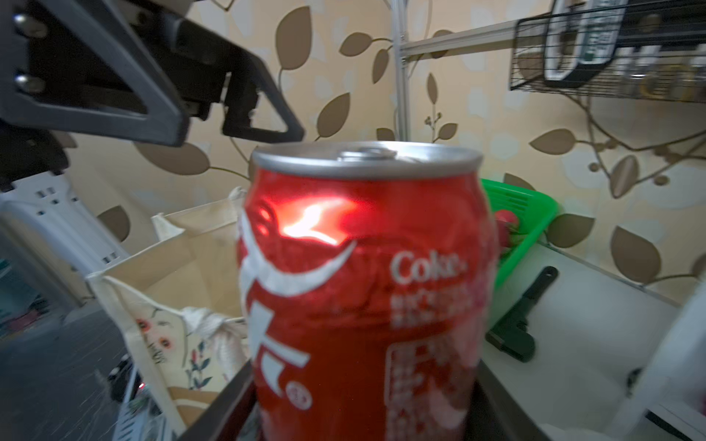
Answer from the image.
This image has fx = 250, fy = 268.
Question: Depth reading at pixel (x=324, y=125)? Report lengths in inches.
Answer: Around 30.1 inches

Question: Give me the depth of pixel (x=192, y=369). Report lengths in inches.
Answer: Around 9.2 inches

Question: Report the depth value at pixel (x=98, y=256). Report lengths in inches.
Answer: Around 13.6 inches

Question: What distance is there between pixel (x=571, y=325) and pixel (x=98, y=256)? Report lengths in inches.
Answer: Around 28.5 inches

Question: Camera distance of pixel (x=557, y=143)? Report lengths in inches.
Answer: Around 20.1 inches

